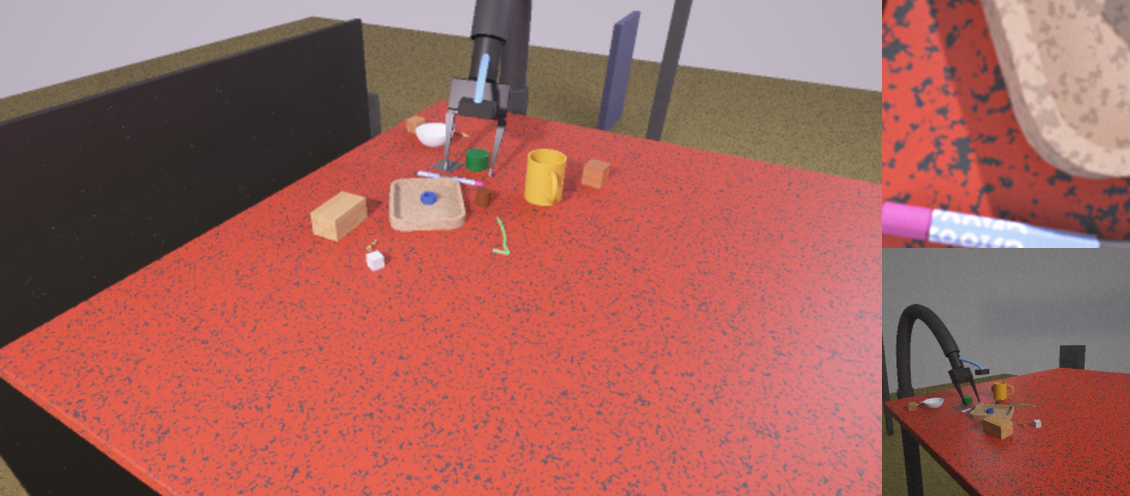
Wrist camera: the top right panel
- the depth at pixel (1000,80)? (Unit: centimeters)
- 14.5 centimeters
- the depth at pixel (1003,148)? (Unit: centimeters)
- 14.2 centimeters
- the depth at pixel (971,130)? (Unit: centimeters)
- 14.1 centimeters
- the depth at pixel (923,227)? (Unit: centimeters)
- 12.6 centimeters
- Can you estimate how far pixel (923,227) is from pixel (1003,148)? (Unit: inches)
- 1.3 inches
